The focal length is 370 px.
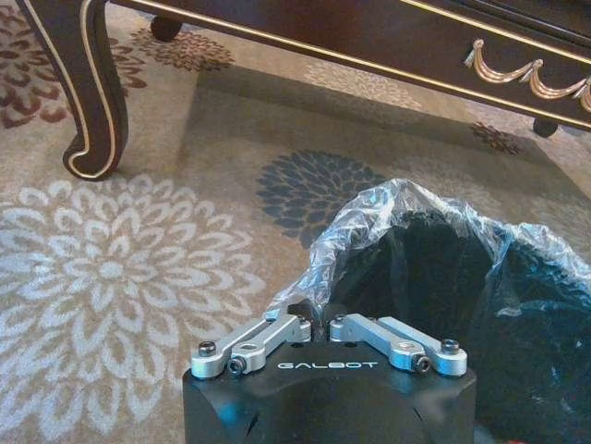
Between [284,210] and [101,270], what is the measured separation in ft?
1.152

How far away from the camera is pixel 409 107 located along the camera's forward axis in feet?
4.363

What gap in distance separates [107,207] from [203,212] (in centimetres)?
16.1

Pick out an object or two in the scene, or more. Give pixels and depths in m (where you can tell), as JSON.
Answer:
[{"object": "curved table leg", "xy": [88, 101], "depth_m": 0.550}, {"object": "crinkled clear liner", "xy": [406, 216]}]

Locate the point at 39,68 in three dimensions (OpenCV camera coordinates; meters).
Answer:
(-0.600, -0.367, 0.838)

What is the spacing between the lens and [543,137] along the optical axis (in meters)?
1.532

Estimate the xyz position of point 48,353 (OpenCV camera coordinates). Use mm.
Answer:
(-303, 154, 438)

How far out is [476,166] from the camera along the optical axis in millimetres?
1147

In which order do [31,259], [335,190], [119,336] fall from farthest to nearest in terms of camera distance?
[335,190]
[31,259]
[119,336]

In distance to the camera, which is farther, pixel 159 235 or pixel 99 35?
pixel 159 235

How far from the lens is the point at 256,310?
56.5 cm

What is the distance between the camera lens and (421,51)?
53.6 centimetres

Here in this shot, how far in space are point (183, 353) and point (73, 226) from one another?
0.280 meters

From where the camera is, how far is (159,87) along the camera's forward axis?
93.7cm

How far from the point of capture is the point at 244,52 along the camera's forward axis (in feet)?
4.092

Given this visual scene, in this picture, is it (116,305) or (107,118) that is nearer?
(116,305)

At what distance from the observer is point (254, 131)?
91.5 centimetres

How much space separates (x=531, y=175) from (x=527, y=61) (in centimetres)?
79.0
